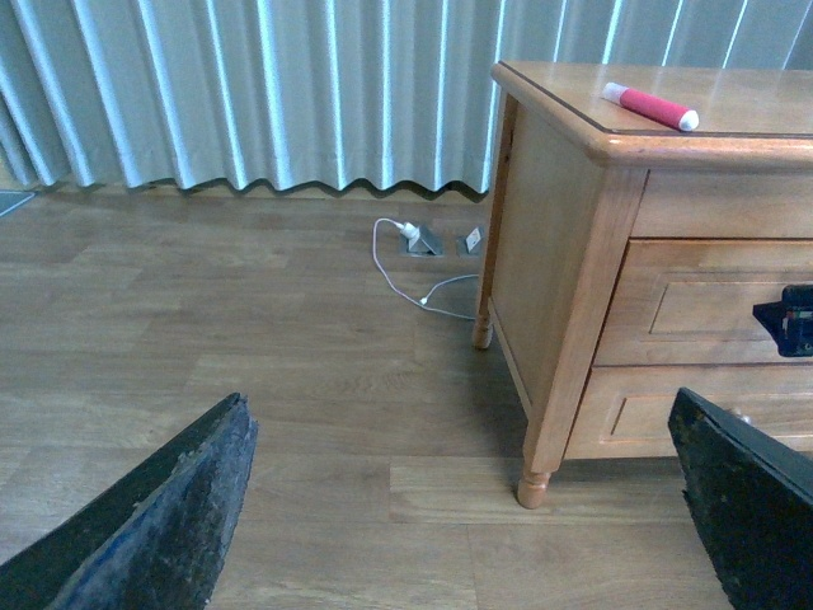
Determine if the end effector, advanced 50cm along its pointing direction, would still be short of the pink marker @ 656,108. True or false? false
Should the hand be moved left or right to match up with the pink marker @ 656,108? right
